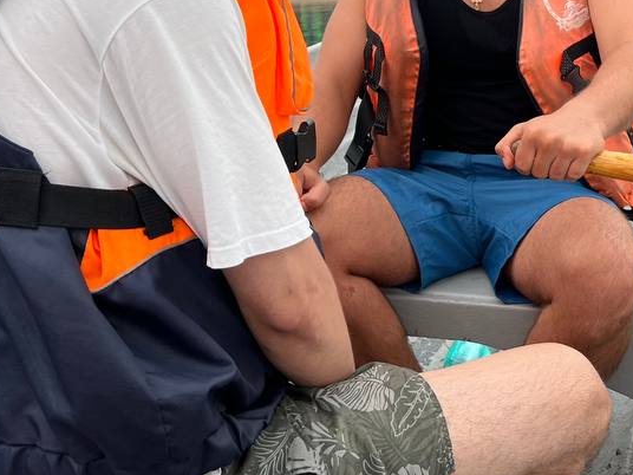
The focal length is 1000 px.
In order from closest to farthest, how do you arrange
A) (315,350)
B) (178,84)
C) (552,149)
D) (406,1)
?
(178,84) < (315,350) < (552,149) < (406,1)

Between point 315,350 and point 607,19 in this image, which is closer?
point 315,350

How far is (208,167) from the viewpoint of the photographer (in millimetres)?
1084

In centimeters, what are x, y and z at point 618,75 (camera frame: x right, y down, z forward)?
(62, -33, 198)

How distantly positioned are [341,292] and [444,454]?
2.50 ft

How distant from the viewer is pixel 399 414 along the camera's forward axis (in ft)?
4.22

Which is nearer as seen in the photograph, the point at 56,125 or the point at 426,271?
the point at 56,125

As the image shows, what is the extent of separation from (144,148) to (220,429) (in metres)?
0.33

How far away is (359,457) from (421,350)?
1787 millimetres

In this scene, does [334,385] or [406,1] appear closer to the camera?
[334,385]

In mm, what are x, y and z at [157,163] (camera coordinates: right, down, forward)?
(-170, -82, 1110)

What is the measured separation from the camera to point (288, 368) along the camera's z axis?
1289 mm

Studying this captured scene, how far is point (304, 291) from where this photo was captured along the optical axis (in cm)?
120

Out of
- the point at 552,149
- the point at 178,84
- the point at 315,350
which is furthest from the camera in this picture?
the point at 552,149

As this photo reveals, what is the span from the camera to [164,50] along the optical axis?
1049 mm

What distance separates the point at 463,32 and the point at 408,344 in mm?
723

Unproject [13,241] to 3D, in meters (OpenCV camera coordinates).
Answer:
(-0.31, 0.00, 1.10)

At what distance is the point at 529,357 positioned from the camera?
143cm

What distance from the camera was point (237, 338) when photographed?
124 centimetres

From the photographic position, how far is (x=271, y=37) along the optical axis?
1.32 metres

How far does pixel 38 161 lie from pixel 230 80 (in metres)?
0.22

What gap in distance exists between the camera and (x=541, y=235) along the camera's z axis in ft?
6.24

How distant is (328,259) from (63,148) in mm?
989
